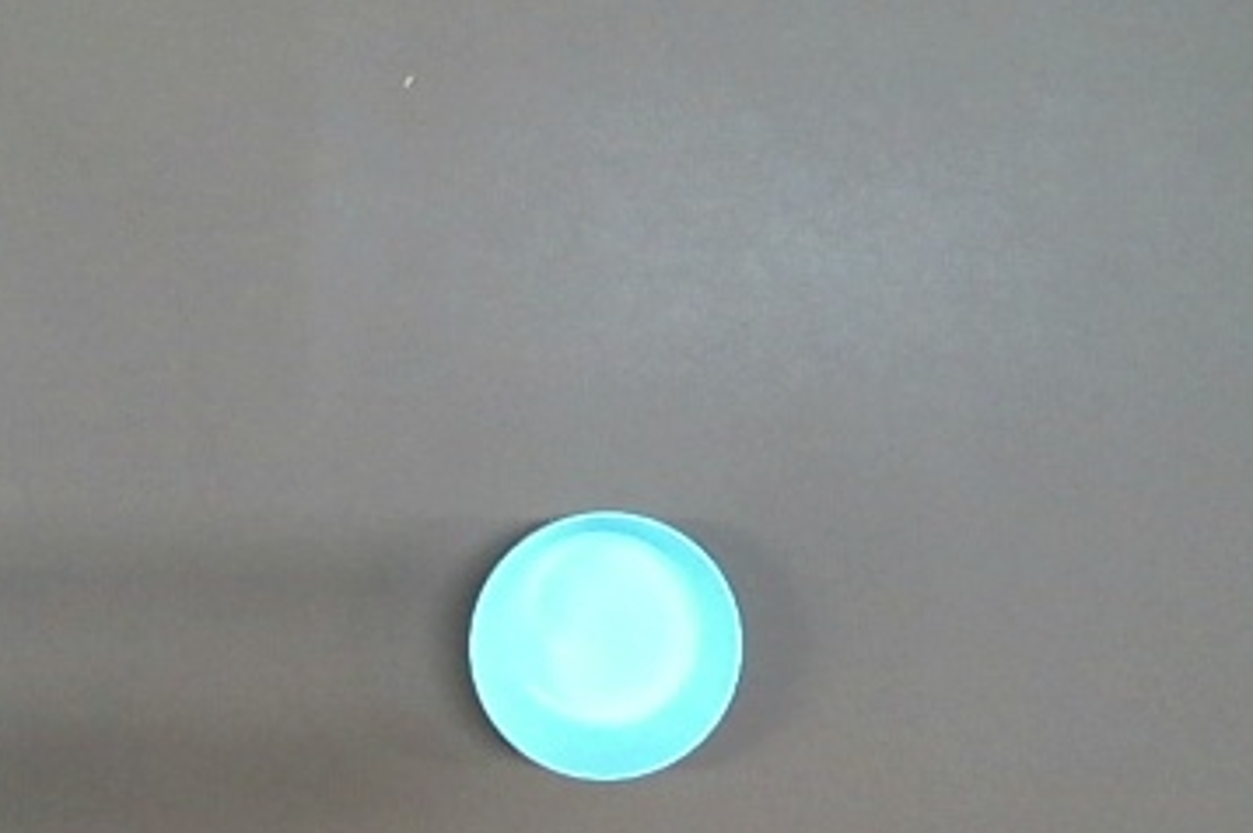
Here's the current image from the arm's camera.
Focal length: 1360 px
would the blue bowl be more than 3.7 inches across
Answer:
Yep
Estimate the distance from the camera to the blue bowl. Measure in inches.
Answer:
24.9 inches
